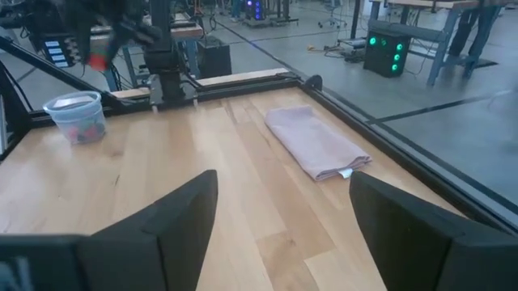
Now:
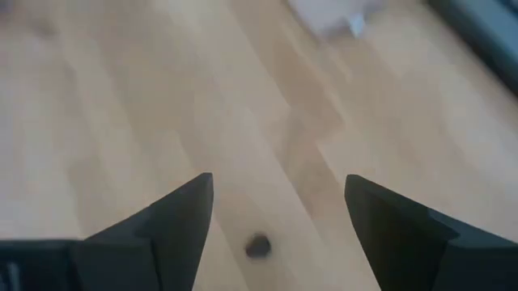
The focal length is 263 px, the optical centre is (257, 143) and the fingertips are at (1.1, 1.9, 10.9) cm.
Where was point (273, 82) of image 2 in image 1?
[273, 205]
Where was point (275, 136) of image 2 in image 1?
[267, 249]
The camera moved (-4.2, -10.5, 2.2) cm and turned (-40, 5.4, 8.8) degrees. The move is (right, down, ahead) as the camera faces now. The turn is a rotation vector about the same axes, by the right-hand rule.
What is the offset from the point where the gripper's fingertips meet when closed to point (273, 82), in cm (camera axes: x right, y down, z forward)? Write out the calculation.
Match in image 1: (273, 205)
Lens distortion: small
Without the rotation = (273, 205) rotated by (40, -5.4, -8.8) degrees = (242, 10)
Shift in y = 10 - 82 = -72 px
Pixels from centre = 10 - 143 = -133 px
Depth = (focal length * move down - pixels from centre * move ahead) / shift = (263 * (-10.5) - (-133) * 2.2) / (-72) = (-2761.5 - (-292.6)) / (-72) = -2468.9 / (-72) = 34.3 cm
Right of the camera = (x - centre x) * depth / focal length = (273 - 257) * 34.3 / 263 = 2.1 cm
Down from the camera = (y - centre y) * depth / focal length = (82 - 143) * 34.3 / 263 = -8.0 cm
From the fingertips = (right, down, depth) - fingertips = (2.1, -8.0, 34.3) - (1.1, 1.9, 10.9) = (1.0, -9.9, 23.4) cm
Between the fingers? no
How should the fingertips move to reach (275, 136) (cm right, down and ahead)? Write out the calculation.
Match in image 1: (267, 249)
Lens distortion: small
Without the rotation = (267, 249) rotated by (40, -5.4, -8.8) degrees = (243, 57)
Shift in y = 57 - 136 = -79 px
Pixels from centre = 57 - 143 = -86 px
Depth = (focal length * move down - pixels from centre * move ahead) / shift = (263 * (-10.5) - (-86) * 2.2) / (-79) = (-2761.5 - (-189.2)) / (-79) = -2572.3 / (-79) = 32.6 cm
Right of the camera = (x - centre x) * depth / focal length = (275 - 257) * 32.6 / 263 = 2.2 cm
Down from the camera = (y - centre y) * depth / focal length = (136 - 143) * 32.6 / 263 = -0.9 cm
From the fingertips = (right, down, depth) - fingertips = (2.2, -0.9, 32.6) - (1.1, 1.9, 10.9) = (1.1, -2.8, 21.7) cm
Between the fingers? no
